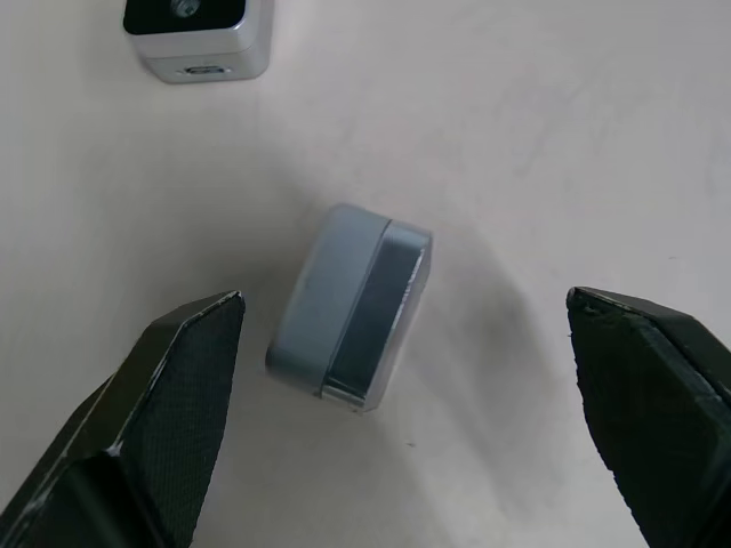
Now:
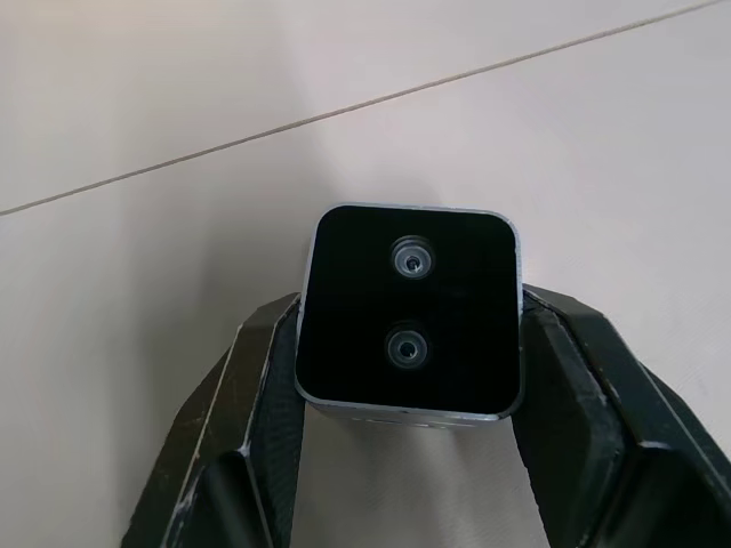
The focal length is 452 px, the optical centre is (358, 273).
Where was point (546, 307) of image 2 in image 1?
on the gripper
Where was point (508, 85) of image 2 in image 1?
out of view
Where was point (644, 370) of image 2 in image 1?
on the gripper
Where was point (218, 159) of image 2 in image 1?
out of view
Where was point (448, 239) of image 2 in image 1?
out of view
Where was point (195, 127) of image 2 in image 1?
out of view
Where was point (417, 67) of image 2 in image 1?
out of view
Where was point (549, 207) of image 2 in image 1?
out of view
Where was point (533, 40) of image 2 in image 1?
out of view
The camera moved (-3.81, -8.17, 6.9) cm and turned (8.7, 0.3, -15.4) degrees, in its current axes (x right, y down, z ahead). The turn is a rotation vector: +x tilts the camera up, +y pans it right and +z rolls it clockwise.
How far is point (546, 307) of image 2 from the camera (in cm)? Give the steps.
Match in image 1: it moves with the camera, so can't triangulate
Estimated depth ≈ 8.2 cm
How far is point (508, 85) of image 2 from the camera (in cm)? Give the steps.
Match in image 1: out of view, so can't triangulate
Estimated depth ≈ 15.0 cm
